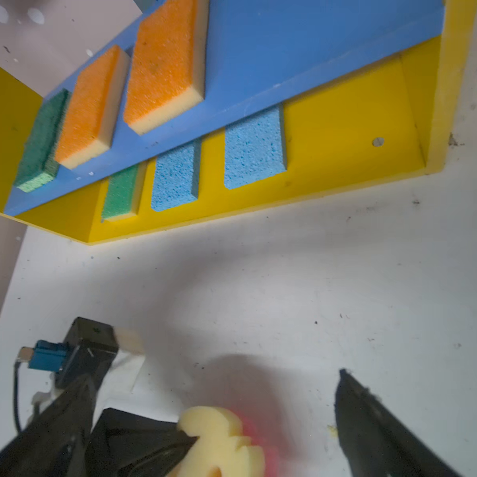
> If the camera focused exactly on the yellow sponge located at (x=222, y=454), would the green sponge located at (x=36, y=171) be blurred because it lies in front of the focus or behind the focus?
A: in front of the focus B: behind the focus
B
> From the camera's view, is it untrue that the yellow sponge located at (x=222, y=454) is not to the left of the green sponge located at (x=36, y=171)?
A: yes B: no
B
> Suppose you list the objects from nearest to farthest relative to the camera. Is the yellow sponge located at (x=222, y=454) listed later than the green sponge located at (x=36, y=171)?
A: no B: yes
A
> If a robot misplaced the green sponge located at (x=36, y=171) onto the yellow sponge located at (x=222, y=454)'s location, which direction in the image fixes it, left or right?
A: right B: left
B
